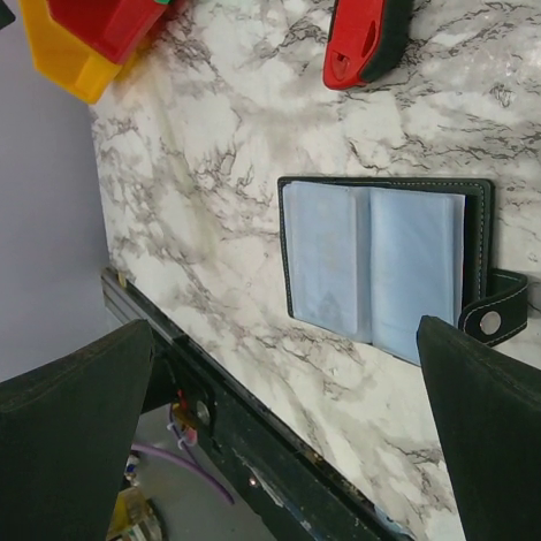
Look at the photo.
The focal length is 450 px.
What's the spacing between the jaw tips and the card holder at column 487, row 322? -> 86 mm
